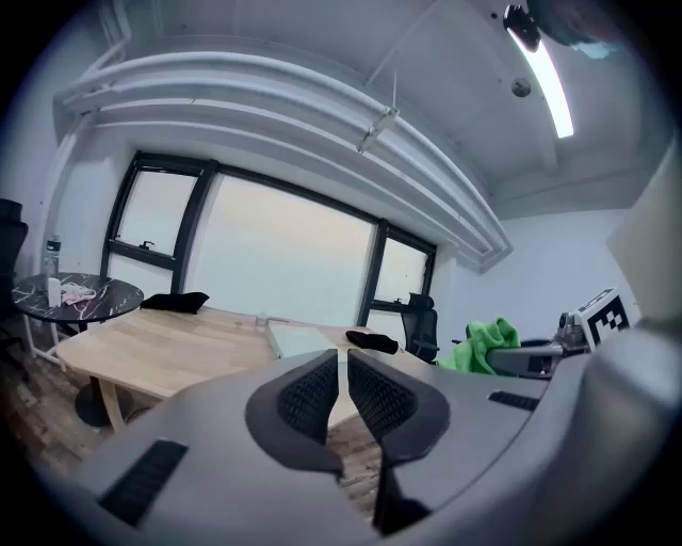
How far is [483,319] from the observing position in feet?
6.312

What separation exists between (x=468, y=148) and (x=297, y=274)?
2572mm

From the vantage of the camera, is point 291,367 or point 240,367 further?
point 240,367

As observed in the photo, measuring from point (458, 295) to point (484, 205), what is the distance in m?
1.150

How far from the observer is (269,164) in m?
0.982

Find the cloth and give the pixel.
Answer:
[485,344]

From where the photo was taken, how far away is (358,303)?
1582 millimetres

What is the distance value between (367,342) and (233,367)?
0.628 meters

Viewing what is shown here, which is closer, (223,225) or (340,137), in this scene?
(340,137)

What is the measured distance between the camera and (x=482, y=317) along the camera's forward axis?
193.8 cm

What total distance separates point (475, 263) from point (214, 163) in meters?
3.270

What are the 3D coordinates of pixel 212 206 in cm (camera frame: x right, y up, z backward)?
(-104.0, 54.4, -105.5)

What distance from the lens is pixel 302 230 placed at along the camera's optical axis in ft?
4.409

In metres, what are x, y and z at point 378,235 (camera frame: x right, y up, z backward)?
(0.382, 0.377, -1.554)

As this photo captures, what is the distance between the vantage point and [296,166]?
97.7cm

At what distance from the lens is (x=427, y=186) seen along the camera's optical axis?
1.136 metres

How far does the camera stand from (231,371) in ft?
1.232

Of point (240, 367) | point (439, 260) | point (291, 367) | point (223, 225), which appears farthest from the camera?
point (439, 260)
